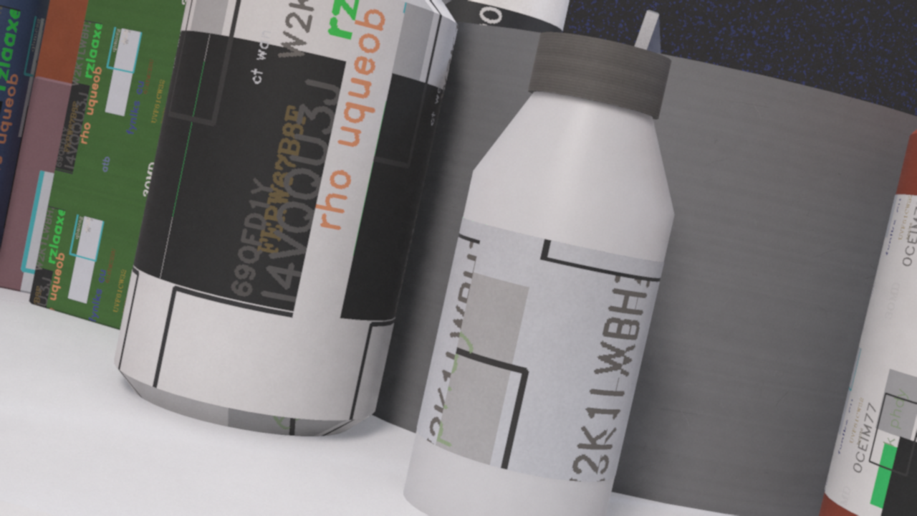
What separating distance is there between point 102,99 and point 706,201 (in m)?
0.207

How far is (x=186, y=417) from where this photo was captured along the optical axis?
33.0cm

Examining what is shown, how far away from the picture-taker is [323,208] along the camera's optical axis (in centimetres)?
32.2

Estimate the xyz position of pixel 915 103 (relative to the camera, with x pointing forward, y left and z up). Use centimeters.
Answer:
(327.8, -113.4, 38.3)

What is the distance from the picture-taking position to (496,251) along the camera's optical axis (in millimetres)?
281

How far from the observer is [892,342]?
0.313m

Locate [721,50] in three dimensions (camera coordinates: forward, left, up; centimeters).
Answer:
(314.0, -62.3, 49.2)

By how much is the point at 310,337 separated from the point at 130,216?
130 millimetres

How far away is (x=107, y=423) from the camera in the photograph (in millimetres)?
306

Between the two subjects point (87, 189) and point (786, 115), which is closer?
point (786, 115)

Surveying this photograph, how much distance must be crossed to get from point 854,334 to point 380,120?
0.469 ft

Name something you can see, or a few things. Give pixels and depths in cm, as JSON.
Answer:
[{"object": "bottle", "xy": [549, 294], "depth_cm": 27.7}]

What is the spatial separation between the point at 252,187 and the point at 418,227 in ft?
0.224

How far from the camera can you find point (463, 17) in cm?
63.3

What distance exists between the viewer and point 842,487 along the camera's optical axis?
321 millimetres

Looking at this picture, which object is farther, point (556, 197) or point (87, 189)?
point (87, 189)

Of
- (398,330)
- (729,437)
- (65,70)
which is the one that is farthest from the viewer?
(65,70)

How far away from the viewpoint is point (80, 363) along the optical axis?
1.202 feet
